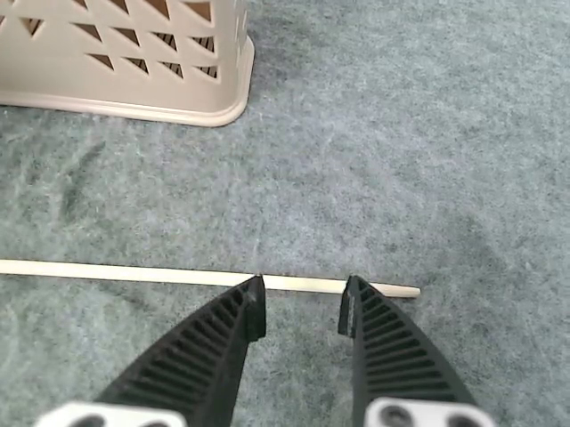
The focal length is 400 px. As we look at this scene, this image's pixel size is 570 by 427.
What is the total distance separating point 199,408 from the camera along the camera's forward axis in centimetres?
7.7

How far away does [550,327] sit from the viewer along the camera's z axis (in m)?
0.175

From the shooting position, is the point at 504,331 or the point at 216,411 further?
the point at 504,331

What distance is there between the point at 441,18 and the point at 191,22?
0.565 feet

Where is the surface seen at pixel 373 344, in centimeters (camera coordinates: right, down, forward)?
(1.9, 3.1, 9.7)

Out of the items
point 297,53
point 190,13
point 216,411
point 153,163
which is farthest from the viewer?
point 297,53

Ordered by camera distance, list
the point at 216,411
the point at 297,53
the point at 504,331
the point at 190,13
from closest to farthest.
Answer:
the point at 216,411 < the point at 190,13 < the point at 504,331 < the point at 297,53

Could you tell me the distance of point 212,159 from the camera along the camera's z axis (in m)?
0.199

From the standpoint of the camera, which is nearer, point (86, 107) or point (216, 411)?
point (216, 411)

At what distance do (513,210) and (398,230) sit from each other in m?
0.060

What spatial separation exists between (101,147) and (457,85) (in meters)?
0.195

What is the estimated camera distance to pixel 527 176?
20.7cm

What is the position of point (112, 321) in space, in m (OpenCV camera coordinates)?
(-0.074, 0.043, 0.164)

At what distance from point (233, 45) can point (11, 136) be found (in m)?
0.120

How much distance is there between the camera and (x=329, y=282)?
0.178m

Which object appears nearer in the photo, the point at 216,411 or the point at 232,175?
the point at 216,411

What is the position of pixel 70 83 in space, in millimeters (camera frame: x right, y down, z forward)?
(-107, -63, 192)

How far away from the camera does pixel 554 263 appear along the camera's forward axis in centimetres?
18.7

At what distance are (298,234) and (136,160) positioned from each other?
0.285ft

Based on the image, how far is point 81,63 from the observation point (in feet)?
0.590

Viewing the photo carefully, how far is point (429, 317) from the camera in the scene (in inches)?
6.84

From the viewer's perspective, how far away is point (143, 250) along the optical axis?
7.00 inches
